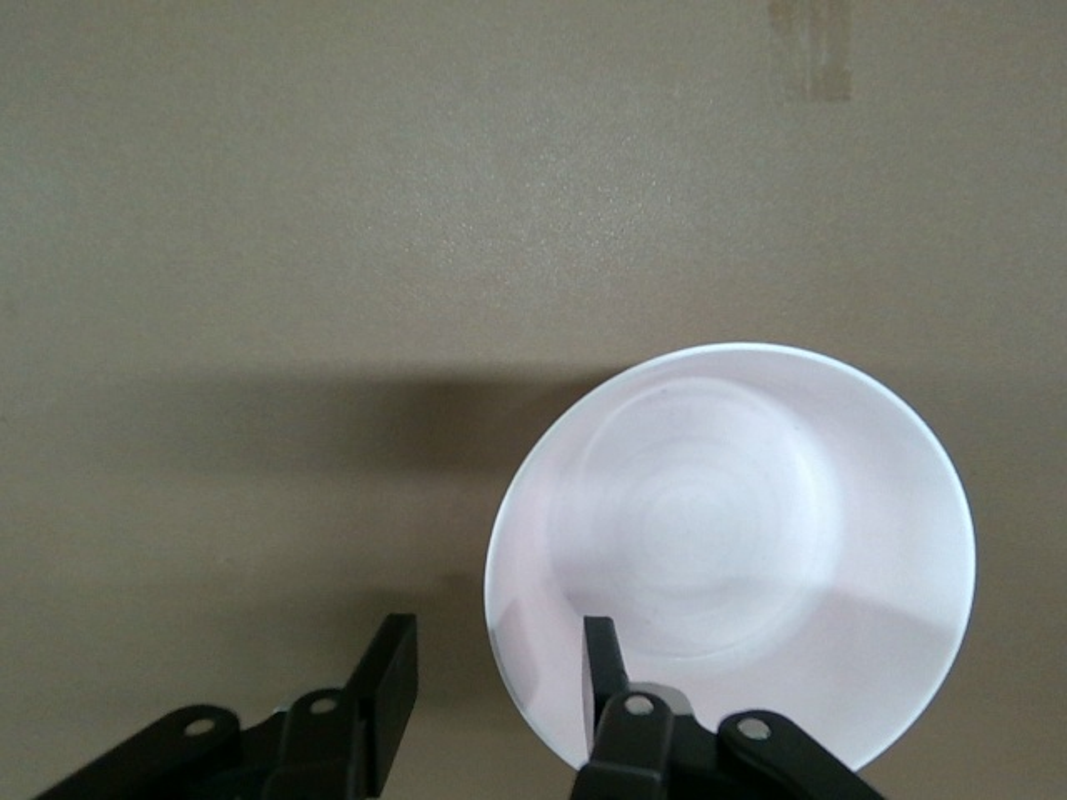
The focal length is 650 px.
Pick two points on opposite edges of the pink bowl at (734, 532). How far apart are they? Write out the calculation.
Real size ≈ 11.8 cm
Edge pixels: (487, 554), (976, 557)
Size in the image = √((976 - 487)² + (557 - 554)²) = 489 px
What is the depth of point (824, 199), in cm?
18.4
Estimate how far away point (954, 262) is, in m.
0.188
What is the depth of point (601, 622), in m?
0.152
